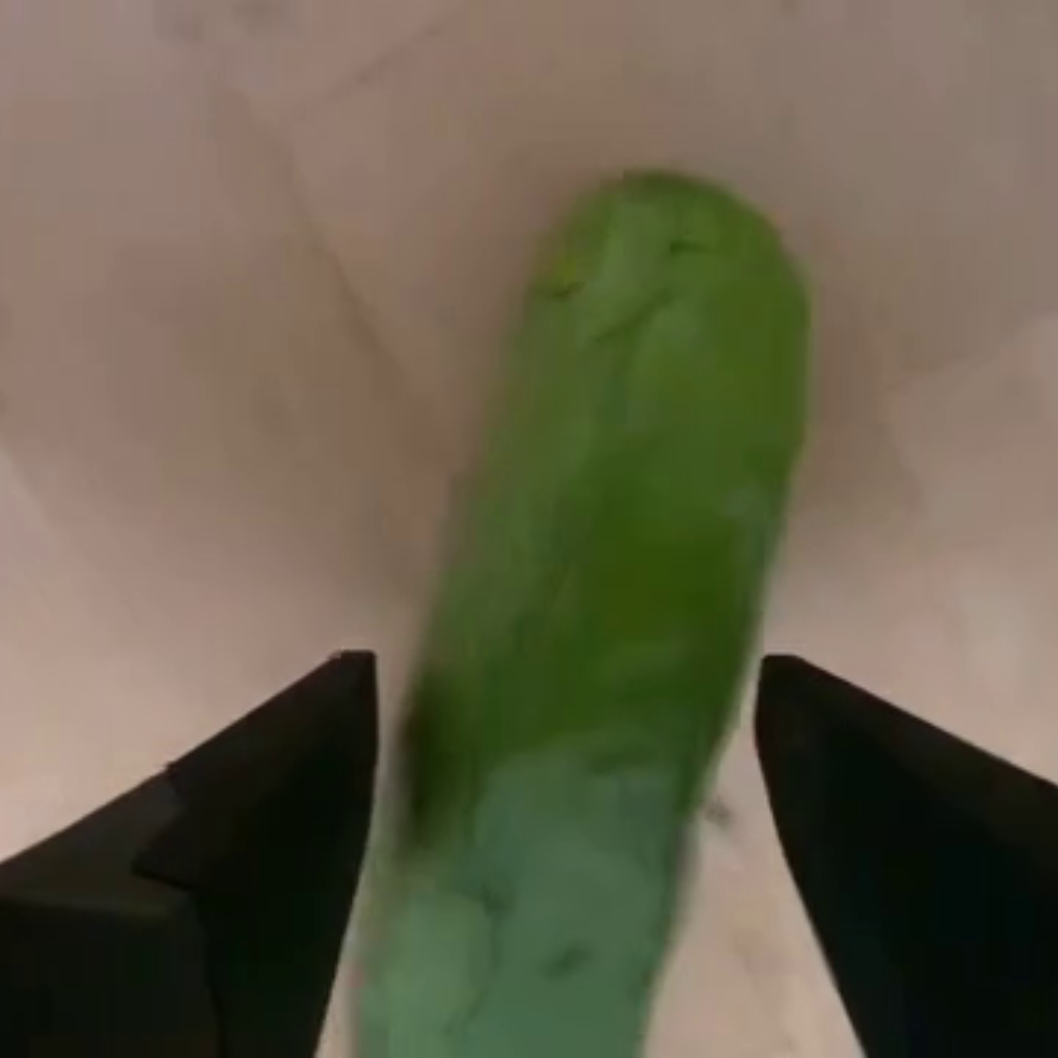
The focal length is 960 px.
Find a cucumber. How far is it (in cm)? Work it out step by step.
Position in the image: (589, 636)
Edges: (436, 592), (742, 676)
Size in the image = √((742 − 436)² + (676 − 592)²) = 317 px
Real size ≈ 3.3 cm
Distance = focal length × real size ÷ size in the image = 960 × 3.3 ÷ 317 = 10.0 cm
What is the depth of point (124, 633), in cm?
12.1
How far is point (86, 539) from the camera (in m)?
0.116
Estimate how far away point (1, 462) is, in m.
0.111
